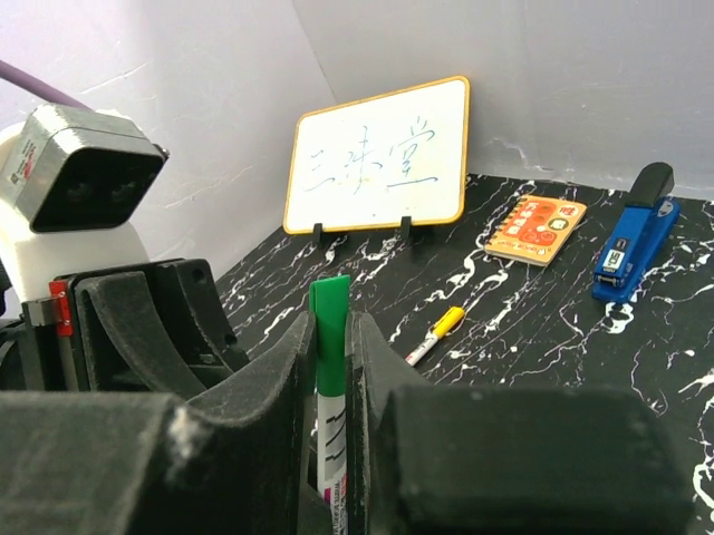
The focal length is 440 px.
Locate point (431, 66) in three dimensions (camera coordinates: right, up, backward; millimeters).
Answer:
(106, 296, -629)

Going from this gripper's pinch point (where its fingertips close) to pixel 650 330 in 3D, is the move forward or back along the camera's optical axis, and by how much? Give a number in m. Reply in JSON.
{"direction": "forward", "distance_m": 0.224}

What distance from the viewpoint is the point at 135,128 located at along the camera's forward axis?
0.172 m

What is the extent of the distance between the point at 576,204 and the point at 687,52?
173 mm

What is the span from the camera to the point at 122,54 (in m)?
0.603

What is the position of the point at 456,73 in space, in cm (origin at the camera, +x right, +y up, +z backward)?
(13.8, 27.6, -60.7)

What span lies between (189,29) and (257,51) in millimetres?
111

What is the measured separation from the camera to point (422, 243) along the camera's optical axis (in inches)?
23.28

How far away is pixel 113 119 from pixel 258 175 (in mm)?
625

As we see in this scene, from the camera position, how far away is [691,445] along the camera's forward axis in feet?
0.987

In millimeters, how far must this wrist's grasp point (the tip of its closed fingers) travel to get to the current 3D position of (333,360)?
13

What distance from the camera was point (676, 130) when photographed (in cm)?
45.2

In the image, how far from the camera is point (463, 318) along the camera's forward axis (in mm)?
467

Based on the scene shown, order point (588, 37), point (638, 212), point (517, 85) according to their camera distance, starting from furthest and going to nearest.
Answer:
point (517, 85)
point (588, 37)
point (638, 212)

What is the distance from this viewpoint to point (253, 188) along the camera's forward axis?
776 mm

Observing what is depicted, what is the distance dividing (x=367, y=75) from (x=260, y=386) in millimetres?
738

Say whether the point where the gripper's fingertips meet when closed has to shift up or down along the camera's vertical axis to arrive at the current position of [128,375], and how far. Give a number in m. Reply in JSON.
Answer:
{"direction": "down", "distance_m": 0.021}

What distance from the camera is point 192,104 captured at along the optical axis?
2.222ft

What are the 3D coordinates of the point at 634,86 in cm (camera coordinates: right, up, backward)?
(29.0, 19.4, -45.5)

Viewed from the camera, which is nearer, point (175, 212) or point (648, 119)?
point (648, 119)

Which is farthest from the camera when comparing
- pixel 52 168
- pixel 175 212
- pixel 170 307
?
pixel 175 212

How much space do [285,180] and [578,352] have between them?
58.8 cm

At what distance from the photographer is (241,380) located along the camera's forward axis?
8.6 centimetres

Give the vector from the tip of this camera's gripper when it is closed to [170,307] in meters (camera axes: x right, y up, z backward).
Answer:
(-0.072, 0.002, -0.037)

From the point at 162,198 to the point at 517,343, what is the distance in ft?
1.844

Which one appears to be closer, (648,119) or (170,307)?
(170,307)

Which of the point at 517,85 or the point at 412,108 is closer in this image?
the point at 517,85
